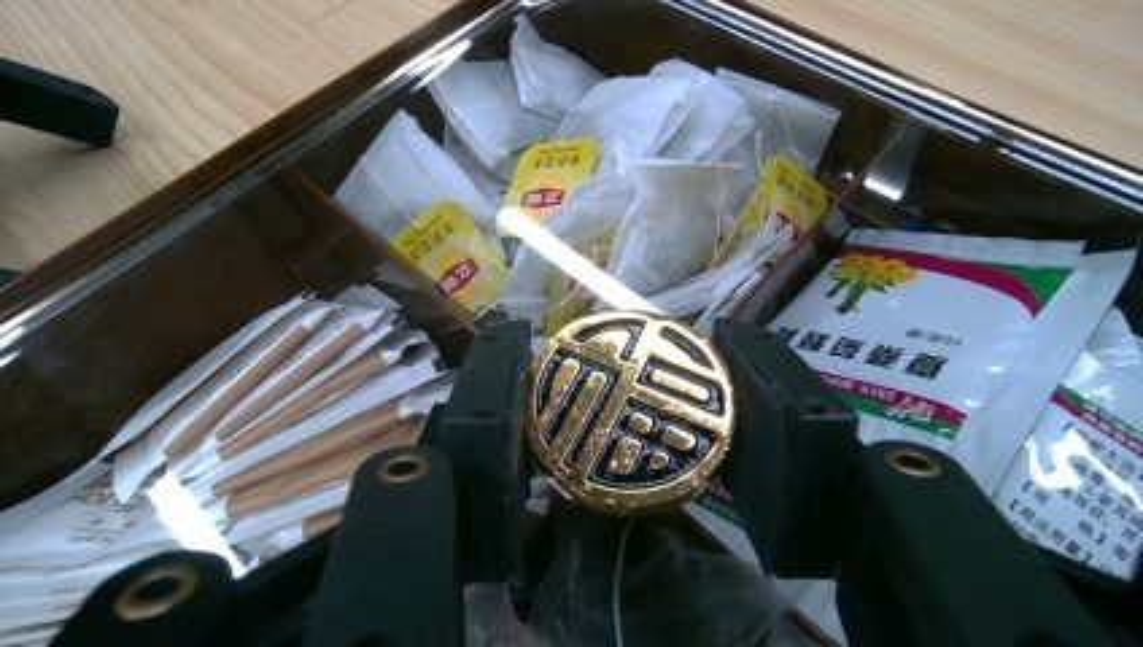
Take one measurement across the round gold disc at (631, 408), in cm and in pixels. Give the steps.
True size: about 3.1 cm
Edge pixels: (624, 514), (639, 312)
Size in pixels = sqrt((639 - 624)^2 + (514 - 312)^2) = 203 px
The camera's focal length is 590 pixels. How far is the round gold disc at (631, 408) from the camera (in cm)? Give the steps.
Distance from the camera = focal length * true size / size in pixels = 590 * 3.1 / 203 = 9.0 cm
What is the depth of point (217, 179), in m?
0.15
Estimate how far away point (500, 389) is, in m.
0.08
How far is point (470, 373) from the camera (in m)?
0.08
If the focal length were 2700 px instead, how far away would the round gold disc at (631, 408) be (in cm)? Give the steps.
Distance from the camera = focal length * true size / size in pixels = 2700 * 3.1 / 203 = 41.2 cm
